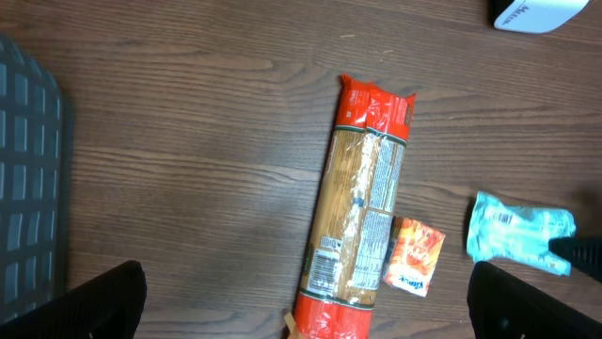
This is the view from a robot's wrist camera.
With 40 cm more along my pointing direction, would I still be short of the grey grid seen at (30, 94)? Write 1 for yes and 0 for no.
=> 0
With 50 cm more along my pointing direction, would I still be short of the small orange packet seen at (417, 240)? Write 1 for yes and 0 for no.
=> 0
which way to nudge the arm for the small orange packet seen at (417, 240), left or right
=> Right, that's it.
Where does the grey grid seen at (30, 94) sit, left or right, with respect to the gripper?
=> Going by the photo, left.
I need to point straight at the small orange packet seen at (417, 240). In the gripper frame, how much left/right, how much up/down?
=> It's 12.5 cm to the right and 14.3 cm down.
